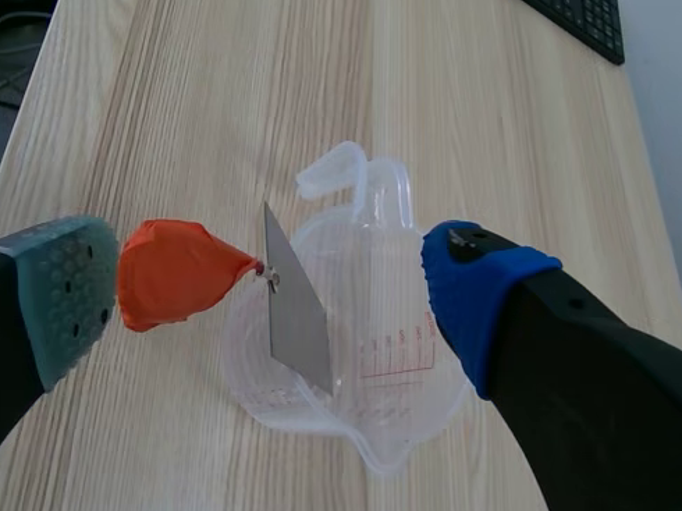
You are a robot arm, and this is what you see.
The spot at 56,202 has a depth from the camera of 23.6 cm.
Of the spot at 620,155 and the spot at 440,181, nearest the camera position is the spot at 440,181.
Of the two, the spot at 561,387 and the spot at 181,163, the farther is the spot at 181,163.
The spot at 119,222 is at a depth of 25.0 cm.
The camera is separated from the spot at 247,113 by 31.2 cm.
